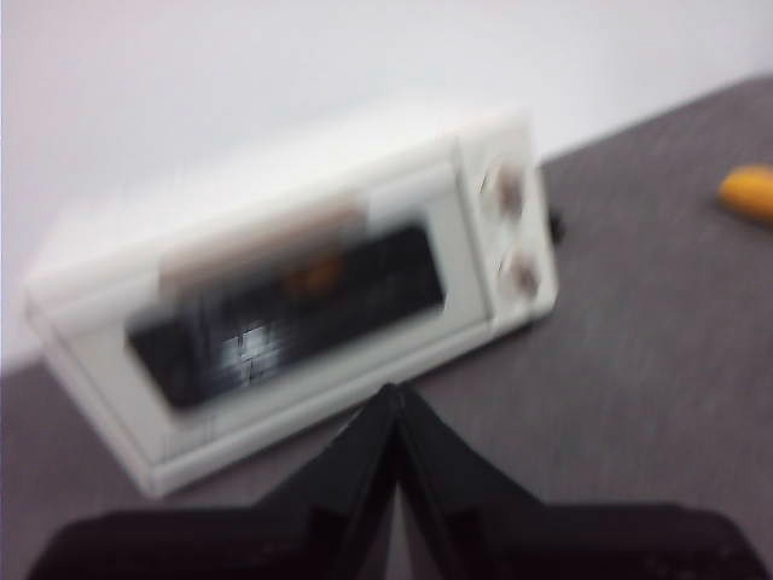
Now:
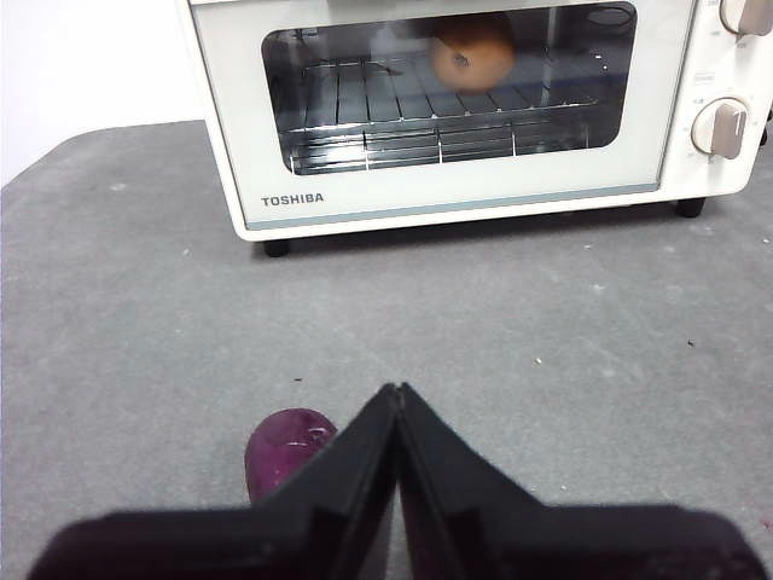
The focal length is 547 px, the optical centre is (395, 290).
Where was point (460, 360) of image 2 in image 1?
hidden
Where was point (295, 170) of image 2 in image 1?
[185, 404]
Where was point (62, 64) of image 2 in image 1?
out of view
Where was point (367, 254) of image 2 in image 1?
[271, 444]
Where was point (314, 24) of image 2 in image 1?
[172, 293]
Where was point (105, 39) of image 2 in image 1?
out of view
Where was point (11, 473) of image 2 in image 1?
out of view
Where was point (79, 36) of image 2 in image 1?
out of view
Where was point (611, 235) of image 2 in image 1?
[470, 362]
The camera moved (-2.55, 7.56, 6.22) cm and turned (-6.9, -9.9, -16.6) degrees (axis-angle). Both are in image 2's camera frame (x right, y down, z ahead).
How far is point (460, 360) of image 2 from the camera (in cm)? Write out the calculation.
In image 1: hidden, so can't triangulate
Depth by eye ≈ 30.7 cm
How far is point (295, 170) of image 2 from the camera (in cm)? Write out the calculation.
In image 1: (185, 404)
Lens distortion: small
With the camera's turn undone = (185, 404) rotated by (6.9, 9.9, 16.6) degrees = (276, 286)
Shift in y = 286 − 170 = 116 px
Pixels from centre = 286 − 290 = -4 px
Depth = (focal length × move down − pixels from centre × move ahead) ÷ shift = (547 × 7.56 − (-4) × 6.22) ÷ 116 = (4135.32 − (-24.88)) ÷ 116 = 4160.2 ÷ 116 = 35.9 cm
